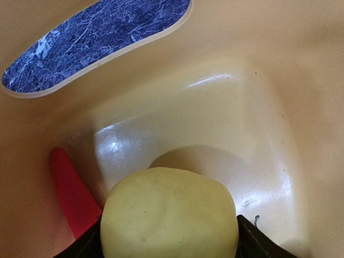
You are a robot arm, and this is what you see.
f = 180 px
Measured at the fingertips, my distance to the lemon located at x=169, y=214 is 3.2cm.
